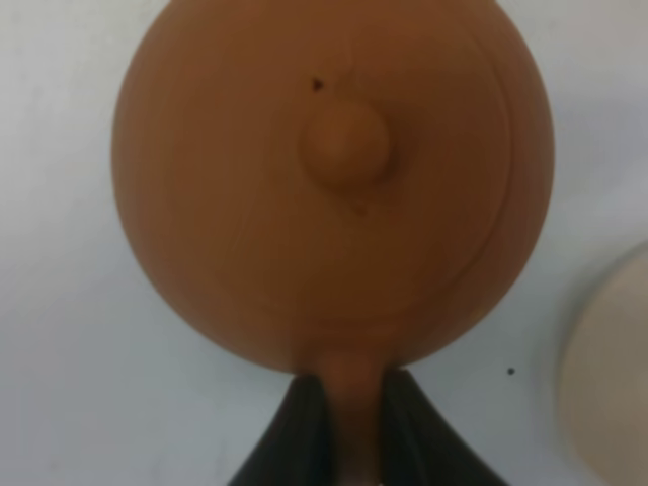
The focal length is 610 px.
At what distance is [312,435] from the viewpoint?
92mm

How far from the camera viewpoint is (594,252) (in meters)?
0.238

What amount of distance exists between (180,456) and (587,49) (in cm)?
21.5

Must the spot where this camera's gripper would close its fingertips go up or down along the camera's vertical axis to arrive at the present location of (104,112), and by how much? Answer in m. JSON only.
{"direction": "up", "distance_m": 0.075}

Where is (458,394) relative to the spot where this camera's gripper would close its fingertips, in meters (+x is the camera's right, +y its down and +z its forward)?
(0.049, 0.029, 0.123)

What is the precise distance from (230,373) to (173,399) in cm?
2.3

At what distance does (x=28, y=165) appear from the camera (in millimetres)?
213

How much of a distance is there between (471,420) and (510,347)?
1.30 inches

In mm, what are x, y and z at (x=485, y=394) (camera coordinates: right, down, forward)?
(63, 59, 244)

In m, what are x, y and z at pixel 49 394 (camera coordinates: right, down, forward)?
(-0.102, 0.055, 0.229)

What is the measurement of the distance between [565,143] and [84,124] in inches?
6.78

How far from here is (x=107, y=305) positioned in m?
0.226

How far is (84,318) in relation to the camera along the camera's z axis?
0.226 metres

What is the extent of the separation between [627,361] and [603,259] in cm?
4.1

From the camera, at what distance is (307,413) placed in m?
0.098

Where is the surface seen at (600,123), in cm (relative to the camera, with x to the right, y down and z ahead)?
(10.1, -4.5, 23.0)

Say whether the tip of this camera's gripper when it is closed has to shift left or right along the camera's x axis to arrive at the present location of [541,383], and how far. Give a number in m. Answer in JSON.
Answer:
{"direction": "right", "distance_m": 0.082}

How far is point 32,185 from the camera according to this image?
0.703ft

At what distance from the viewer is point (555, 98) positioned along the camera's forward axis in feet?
0.747

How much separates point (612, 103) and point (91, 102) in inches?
7.32

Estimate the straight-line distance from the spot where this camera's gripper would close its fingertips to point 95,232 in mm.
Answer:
135

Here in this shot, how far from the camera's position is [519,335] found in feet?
0.791
